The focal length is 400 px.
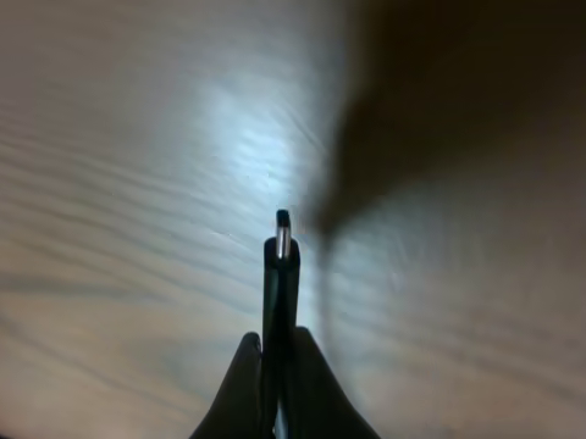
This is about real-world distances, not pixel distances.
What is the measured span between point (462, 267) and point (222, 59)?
7.6cm

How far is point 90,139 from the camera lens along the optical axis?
0.103m

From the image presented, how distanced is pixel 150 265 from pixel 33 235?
0.045 m

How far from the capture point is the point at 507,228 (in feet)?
0.305

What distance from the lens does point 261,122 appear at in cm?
9.1

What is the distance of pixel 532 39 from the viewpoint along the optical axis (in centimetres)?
7.2

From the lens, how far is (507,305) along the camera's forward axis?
0.106m

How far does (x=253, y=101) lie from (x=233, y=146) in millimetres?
13

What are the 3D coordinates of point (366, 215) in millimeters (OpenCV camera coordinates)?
(18, -1, 100)

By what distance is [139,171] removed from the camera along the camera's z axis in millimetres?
106

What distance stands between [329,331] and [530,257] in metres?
0.060

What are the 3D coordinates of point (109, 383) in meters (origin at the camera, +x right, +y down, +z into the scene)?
(-0.087, 0.077, 0.180)

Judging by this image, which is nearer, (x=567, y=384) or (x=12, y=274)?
(x=567, y=384)

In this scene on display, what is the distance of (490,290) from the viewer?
0.343 ft

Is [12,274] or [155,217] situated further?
[12,274]

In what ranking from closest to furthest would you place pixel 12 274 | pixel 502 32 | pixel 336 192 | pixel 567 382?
pixel 502 32 < pixel 336 192 < pixel 567 382 < pixel 12 274

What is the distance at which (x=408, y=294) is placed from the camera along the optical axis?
112 mm
